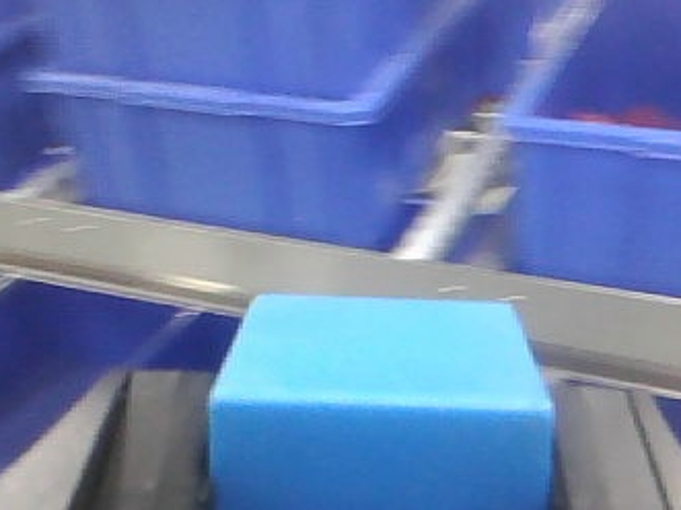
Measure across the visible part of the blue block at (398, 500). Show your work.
Real size ≈ 3.2 cm
Opposite edges: (215, 494), (546, 506)
Size in the image = √((546 - 215)² + (506 - 494)²) = 331 px
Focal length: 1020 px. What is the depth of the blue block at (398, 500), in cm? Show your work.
Distance from the camera = focal length × real size / size in the image = 1020 × 3.2 / 331 = 9.9 cm
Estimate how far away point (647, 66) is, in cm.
134.6
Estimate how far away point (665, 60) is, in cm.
133.7
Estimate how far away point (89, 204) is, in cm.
105.9
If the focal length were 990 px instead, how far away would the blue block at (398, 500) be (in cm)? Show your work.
Distance from the camera = focal length × real size / size in the image = 990 × 3.2 / 331 = 9.6 cm
